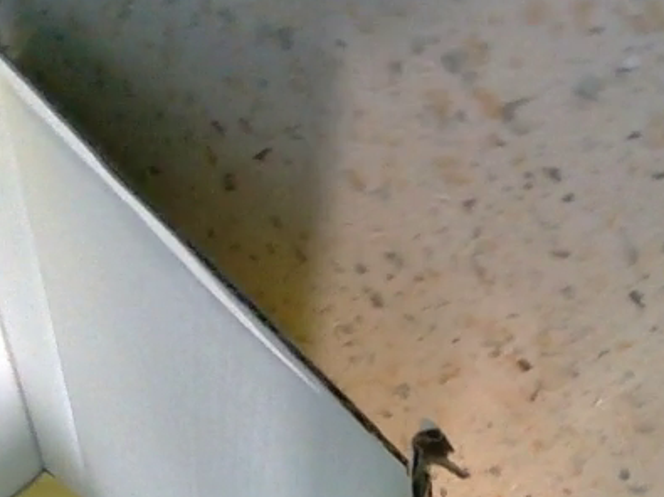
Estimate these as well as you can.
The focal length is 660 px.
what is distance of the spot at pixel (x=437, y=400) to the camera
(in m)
0.111 metres
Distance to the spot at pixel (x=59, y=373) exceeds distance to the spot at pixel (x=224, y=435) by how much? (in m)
0.053 metres
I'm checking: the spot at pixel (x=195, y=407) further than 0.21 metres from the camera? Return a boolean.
False
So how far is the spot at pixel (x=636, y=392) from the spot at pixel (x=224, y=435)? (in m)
0.099 metres
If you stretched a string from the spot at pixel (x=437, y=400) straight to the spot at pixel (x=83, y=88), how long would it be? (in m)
0.092 metres
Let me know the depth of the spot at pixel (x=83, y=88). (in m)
0.138 metres
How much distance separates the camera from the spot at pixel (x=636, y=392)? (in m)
0.084 metres
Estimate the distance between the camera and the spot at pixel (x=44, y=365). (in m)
0.211 metres
